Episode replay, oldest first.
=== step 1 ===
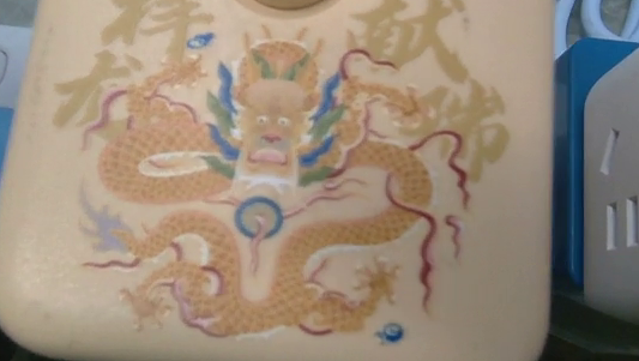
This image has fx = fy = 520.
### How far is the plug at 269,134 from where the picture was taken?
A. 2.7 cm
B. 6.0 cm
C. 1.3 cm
B

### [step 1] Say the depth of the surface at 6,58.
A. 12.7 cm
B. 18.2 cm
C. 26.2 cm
B

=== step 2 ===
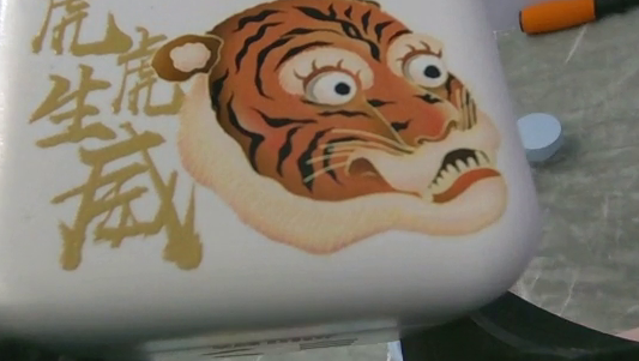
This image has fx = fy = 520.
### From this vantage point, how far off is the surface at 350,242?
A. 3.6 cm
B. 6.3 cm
B

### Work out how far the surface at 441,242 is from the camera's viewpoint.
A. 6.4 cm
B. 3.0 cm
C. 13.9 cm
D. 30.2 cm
A

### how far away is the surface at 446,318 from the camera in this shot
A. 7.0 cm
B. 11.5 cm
A

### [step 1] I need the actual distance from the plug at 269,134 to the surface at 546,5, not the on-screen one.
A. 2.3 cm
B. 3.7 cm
B

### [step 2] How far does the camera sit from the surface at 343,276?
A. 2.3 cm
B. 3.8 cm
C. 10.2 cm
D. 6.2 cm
D

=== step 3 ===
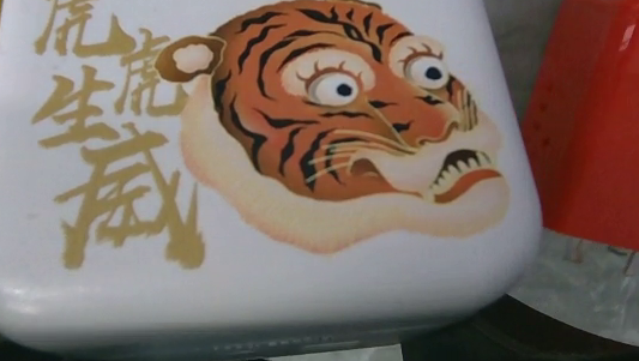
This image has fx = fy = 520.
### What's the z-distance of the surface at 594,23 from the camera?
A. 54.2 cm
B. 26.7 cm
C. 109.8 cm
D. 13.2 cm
D

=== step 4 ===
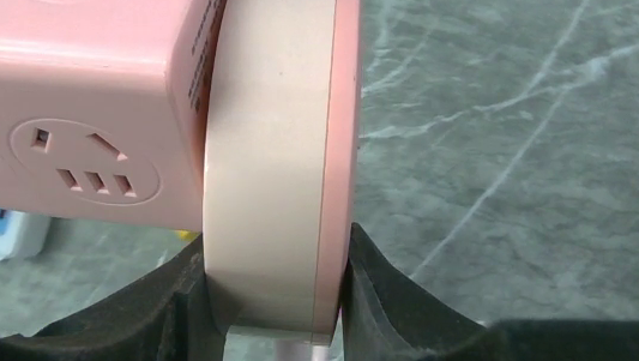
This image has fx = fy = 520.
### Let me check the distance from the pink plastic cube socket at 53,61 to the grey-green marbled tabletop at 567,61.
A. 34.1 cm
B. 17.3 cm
A

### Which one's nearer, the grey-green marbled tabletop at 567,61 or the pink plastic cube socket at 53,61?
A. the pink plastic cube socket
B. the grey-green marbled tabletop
A

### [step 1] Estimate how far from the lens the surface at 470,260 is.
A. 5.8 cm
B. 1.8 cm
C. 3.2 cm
A

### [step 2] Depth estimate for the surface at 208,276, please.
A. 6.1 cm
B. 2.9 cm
A

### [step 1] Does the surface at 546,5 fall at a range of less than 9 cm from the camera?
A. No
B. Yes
B

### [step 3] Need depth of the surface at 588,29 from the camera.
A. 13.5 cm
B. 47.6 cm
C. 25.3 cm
A

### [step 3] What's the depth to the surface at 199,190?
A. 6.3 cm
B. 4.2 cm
A

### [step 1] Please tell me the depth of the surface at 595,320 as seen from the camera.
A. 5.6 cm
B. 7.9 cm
B

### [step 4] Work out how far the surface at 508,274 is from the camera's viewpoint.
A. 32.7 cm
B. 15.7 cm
A

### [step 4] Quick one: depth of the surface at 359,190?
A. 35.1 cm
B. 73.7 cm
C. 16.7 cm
A

